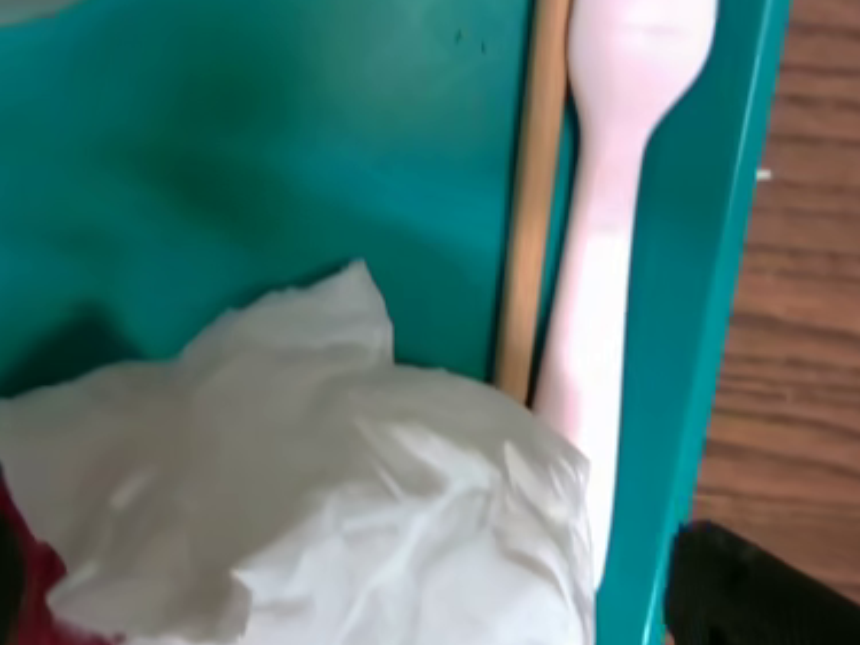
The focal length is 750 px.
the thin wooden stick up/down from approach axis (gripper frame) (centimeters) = up: 4.5
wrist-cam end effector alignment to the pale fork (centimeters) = right: 5.2, up: 5.6
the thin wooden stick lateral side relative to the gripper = right
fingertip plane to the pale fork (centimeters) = 6.6
